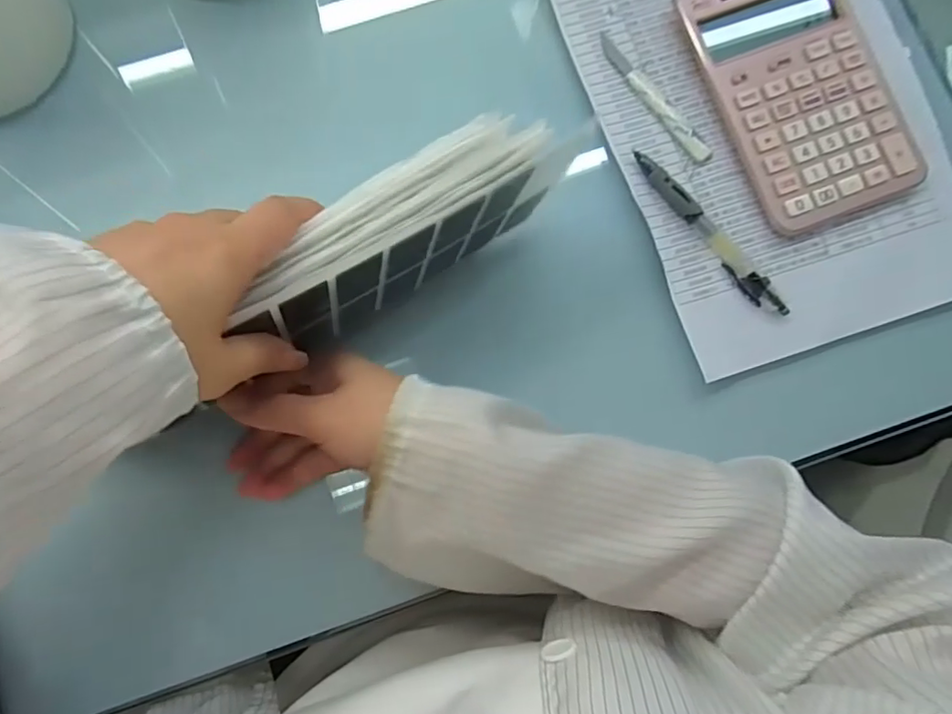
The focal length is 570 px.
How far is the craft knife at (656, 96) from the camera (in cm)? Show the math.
Edges: (601, 40), (707, 162)
Actual size parallel to the image plane: about 10.7 cm
Size in the image = sqrt((707 - 601)^2 + (162 - 40)^2) = 162 px
Depth = focal length * actual size / size in the image = 570 * 10.7 / 162 = 37.6 cm
